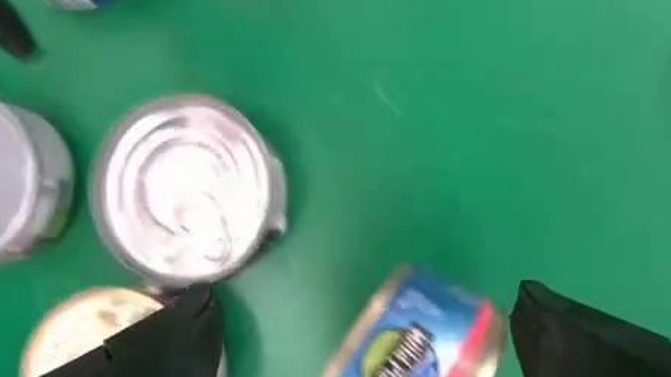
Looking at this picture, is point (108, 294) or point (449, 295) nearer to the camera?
point (449, 295)

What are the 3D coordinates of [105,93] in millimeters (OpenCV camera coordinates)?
(-121, -50, 254)

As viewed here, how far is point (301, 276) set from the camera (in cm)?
23.4

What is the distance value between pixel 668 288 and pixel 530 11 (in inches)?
5.57

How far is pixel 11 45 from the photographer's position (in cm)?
16.0

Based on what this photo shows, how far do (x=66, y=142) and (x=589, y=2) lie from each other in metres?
0.268

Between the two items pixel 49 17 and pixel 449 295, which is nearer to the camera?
pixel 449 295

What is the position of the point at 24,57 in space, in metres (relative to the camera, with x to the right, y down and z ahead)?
(-0.107, -0.045, 0.165)

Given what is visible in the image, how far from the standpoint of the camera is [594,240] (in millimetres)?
221

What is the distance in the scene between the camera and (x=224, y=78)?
9.74 inches

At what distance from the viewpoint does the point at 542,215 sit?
0.225m

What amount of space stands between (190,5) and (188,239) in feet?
0.407

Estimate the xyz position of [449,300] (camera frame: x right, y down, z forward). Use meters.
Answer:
(0.036, 0.036, 0.154)

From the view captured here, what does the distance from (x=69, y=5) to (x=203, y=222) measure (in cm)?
13.8

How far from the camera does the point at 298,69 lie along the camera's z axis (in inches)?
9.59

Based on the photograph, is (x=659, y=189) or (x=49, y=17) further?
(x=49, y=17)

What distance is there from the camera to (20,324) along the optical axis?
0.817 ft

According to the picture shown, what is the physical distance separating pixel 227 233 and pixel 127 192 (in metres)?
0.050

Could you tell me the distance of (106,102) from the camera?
0.832 ft

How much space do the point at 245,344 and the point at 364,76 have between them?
0.145 meters

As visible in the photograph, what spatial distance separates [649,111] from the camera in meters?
0.224

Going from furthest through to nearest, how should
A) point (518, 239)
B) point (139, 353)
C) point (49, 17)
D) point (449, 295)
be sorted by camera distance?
point (49, 17), point (518, 239), point (449, 295), point (139, 353)

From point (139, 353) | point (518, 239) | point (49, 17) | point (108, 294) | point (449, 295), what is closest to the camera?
point (139, 353)
